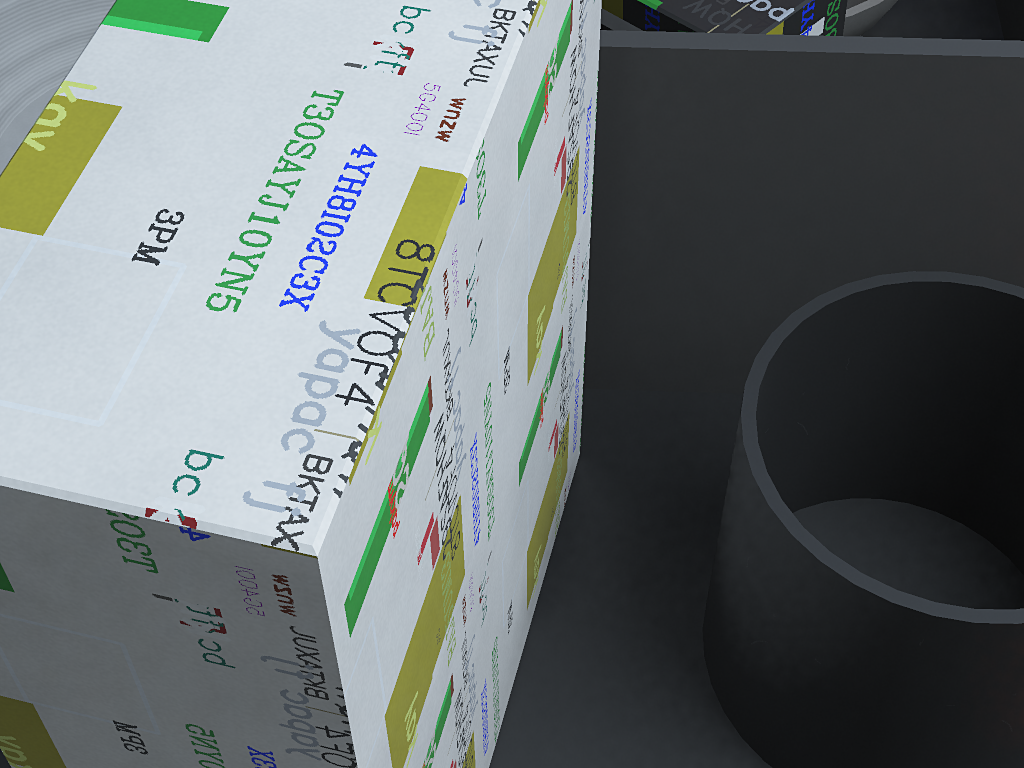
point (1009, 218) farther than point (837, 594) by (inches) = 3
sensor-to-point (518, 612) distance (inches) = 14
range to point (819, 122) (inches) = 14
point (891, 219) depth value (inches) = 15
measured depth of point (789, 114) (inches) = 14
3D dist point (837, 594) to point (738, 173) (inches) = 4
